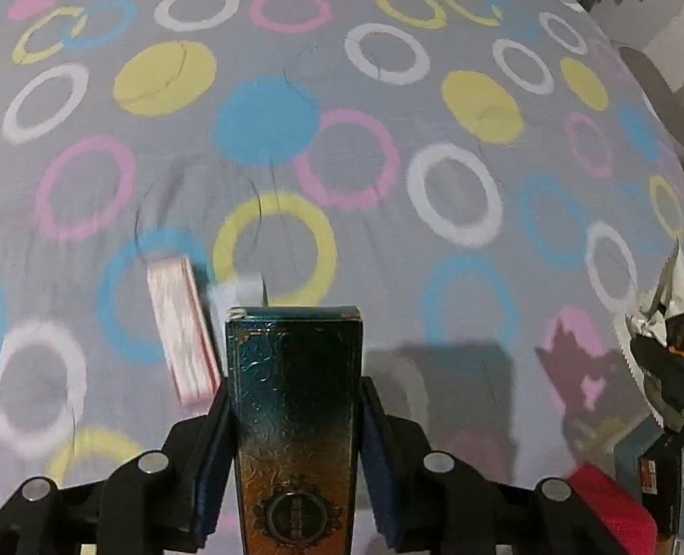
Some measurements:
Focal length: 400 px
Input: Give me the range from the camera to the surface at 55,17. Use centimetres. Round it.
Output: About 34 cm
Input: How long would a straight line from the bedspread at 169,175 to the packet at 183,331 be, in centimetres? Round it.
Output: About 14 cm
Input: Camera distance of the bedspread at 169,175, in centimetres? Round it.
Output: About 31 cm
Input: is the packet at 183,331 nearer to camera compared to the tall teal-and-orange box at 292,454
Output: No
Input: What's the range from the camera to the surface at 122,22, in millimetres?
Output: About 350 mm
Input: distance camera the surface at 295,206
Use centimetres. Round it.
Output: About 33 cm
